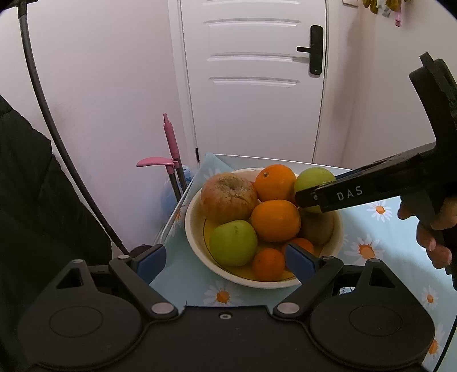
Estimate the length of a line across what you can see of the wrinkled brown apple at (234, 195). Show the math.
Real size ≈ 7.0 cm
Opposite edges: (200, 202), (256, 192)
Apparent size = √((256 - 200)² + (202 - 192)²) = 57 px
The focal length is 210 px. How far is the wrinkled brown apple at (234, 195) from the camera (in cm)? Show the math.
Depth = focal length · real size / apparent size = 210 · 7.0 / 57 = 25.8 cm
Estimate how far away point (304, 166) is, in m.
0.34
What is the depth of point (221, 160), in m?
0.36
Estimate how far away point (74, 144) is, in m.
0.53
